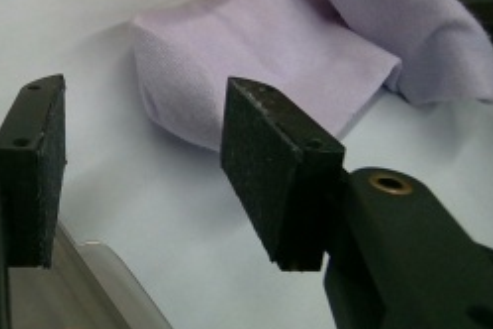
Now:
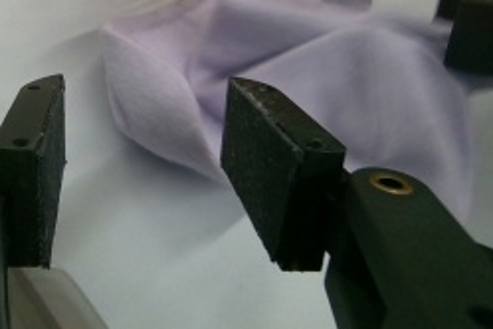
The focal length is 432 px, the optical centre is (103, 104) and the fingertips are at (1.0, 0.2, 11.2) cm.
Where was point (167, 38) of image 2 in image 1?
[194, 30]
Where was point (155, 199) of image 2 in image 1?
[182, 182]
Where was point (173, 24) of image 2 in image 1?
[201, 17]
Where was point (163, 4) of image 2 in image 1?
out of view
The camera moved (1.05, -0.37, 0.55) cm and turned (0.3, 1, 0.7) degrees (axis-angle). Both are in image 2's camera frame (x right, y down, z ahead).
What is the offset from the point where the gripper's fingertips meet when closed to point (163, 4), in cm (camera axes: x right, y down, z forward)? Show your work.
Same point in image 1: out of view, so can't triangulate
Depth ≈ 19.5 cm
Right of the camera = (x - centre x) · depth / focal length = (163 - 103) · 19.5 / 432 = 2.7 cm
Down from the camera = (y - centre y) · depth / focal length = (4 - 104) · 19.5 / 432 = -4.5 cm
Offset = (right, down, depth) - fingertips = (2.7, -4.5, 19.5) - (1.0, 0.2, 11.2) = (1.7, -4.7, 8.3) cm
Is that point where the fingertips would close? no
